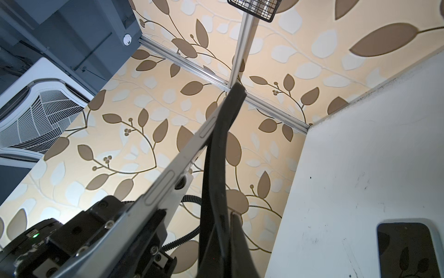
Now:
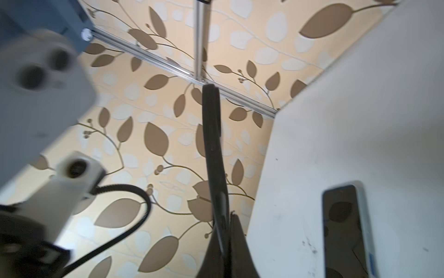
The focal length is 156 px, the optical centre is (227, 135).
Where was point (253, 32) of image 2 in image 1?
[298, 47]
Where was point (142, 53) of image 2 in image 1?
[181, 61]
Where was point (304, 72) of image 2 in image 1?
[348, 89]
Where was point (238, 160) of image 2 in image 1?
[265, 172]
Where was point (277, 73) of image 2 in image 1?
[317, 88]
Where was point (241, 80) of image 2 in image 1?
[276, 93]
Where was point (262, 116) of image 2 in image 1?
[292, 130]
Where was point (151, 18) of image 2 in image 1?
[196, 29]
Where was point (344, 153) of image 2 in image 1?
[405, 185]
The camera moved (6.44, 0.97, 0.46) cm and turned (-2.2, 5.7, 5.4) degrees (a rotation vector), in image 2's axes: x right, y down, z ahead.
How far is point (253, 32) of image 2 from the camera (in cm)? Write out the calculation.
In image 1: (298, 47)
Lens distortion: small, but non-square pixels can throw off triangulation
Estimated depth ≈ 48.7 cm
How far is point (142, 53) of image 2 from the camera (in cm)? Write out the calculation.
In image 1: (181, 61)
Lens distortion: small, but non-square pixels can throw off triangulation
Estimated depth ≈ 75.3 cm
